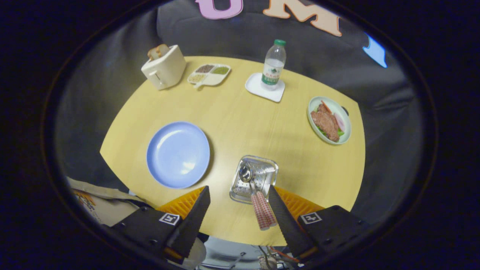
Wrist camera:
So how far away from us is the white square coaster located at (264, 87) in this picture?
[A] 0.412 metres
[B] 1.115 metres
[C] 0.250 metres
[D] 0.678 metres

[A] 0.412 metres

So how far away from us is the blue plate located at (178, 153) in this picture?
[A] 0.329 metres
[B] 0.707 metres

[A] 0.329 metres

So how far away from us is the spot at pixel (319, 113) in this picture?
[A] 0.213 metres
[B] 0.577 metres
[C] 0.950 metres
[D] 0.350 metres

[D] 0.350 metres

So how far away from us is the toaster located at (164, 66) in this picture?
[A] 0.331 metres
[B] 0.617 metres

[A] 0.331 metres

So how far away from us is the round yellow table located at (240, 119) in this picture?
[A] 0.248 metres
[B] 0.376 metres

[B] 0.376 metres

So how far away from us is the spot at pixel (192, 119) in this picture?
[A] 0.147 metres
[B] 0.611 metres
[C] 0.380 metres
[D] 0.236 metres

[C] 0.380 metres

